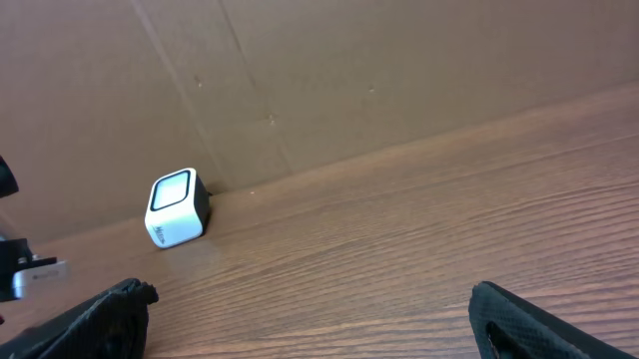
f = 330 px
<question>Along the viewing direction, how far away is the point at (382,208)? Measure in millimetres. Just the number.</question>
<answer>449</answer>
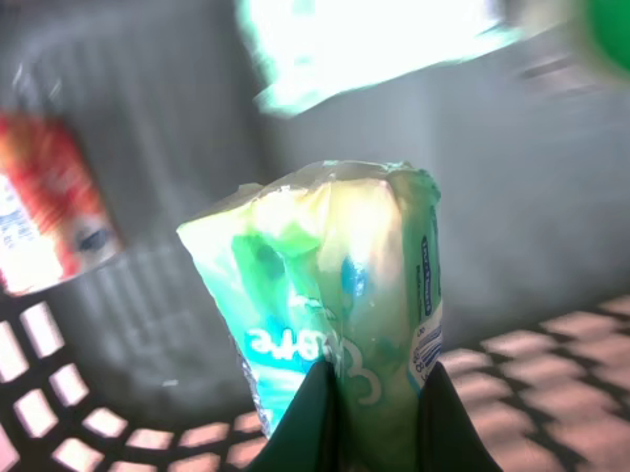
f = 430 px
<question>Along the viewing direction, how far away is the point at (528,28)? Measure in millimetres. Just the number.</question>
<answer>186</answer>
